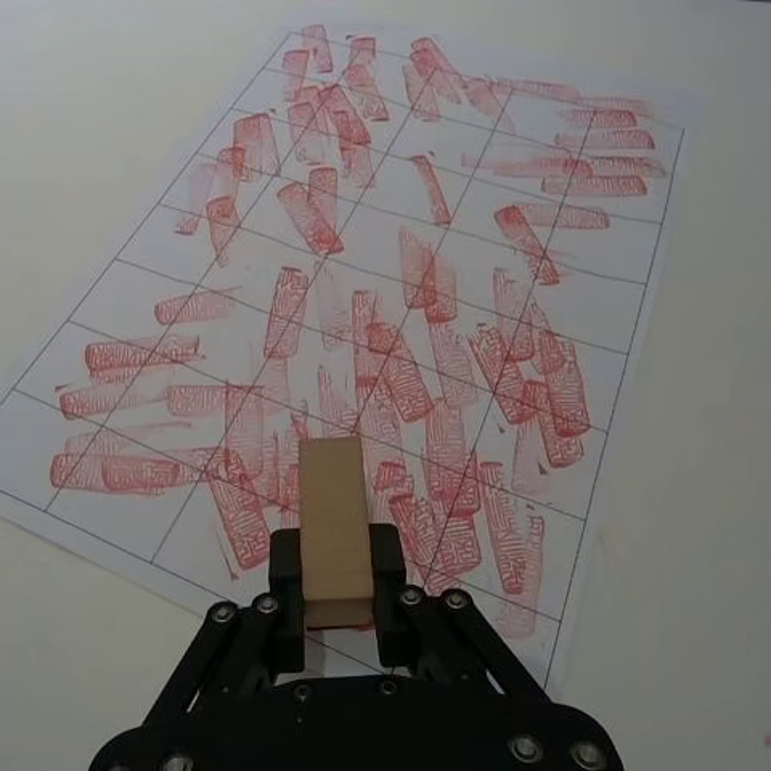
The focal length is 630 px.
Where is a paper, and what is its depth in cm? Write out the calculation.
Location: (403, 252)
Endpoints: (98, 270), (619, 398)
Span in pixels = √((619 − 98)² + (398 − 270)²) = 536 px
Real span ≈ 20.5 cm
Distance from the camera = focal length × real span ÷ span in pixels = 630 × 20.5 ÷ 536 = 24.1 cm
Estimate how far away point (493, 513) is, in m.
0.20
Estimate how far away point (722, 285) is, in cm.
24.4
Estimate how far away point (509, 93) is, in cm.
29.6
